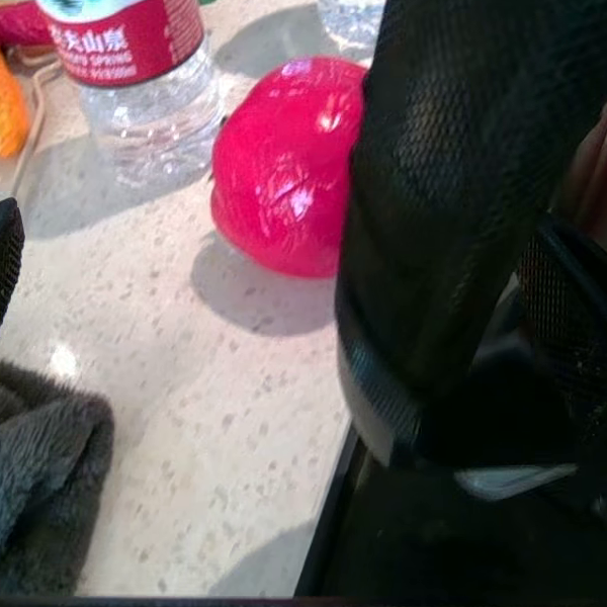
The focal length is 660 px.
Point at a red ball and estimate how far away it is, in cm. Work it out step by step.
Position in the image: (286, 166)
Endpoints: (265, 268), (299, 58)
Size in pixels = √((299 − 265)² + (268 − 58)²) = 213 px
True size ≈ 7.6 cm
Depth = focal length × true size / size in pixels = 660 × 7.6 / 213 = 23.5 cm
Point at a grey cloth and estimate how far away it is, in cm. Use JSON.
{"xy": [29, 480], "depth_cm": 19.3}
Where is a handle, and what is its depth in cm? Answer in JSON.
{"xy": [455, 137], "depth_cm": 7.9}
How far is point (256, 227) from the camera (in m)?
0.23
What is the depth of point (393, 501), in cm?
19.8
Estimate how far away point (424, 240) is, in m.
0.09
